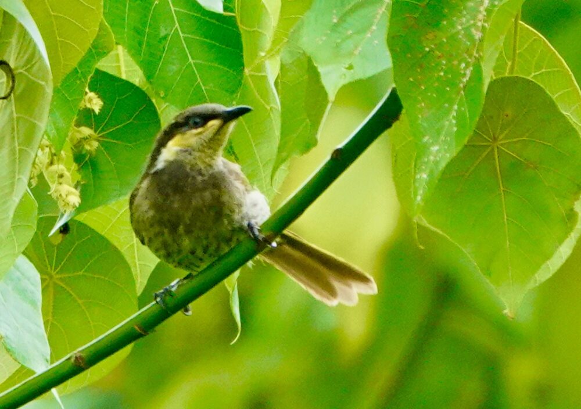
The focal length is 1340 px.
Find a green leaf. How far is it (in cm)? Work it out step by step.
Location: (81, 290)
Edges: (68, 222), (96, 377)
Size in the image = √((96 − 68)² + (377 − 222)²) = 158 px
True size ≈ 7.6 cm
Distance = focal length × true size ÷ size in the image = 1340 × 7.6 ÷ 158 = 64.5 cm
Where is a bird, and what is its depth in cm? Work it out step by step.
Location: (223, 210)
Edges: (150, 155), (354, 304)
Size in the image = √((354 − 150)² + (304 − 155)²) = 253 px
True size ≈ 14.3 cm
Distance = focal length × true size ÷ size in the image = 1340 × 14.3 ÷ 253 = 75.7 cm
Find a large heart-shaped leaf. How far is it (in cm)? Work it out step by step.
Location: (115, 140)
Edges: (101, 204), (127, 81)
Size in the image = √((127 − 101)² + (204 − 81)²) = 126 px
True size ≈ 5.5 cm
Distance = focal length × true size ÷ size in the image = 1340 × 5.5 ÷ 126 = 58.5 cm
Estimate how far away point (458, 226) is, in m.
0.520
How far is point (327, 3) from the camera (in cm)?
46.8
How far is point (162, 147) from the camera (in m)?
0.826
